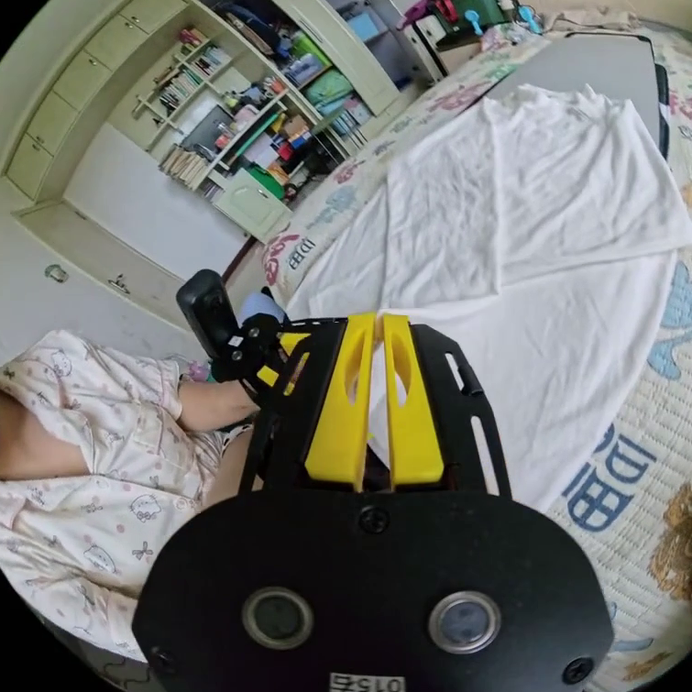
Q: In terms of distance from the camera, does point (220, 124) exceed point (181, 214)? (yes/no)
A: No
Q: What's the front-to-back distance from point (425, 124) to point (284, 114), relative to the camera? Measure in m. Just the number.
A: 1.49
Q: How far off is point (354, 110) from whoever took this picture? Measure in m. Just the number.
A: 2.21
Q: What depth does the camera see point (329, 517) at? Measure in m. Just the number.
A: 0.05
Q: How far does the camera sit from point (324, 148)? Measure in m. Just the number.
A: 2.25
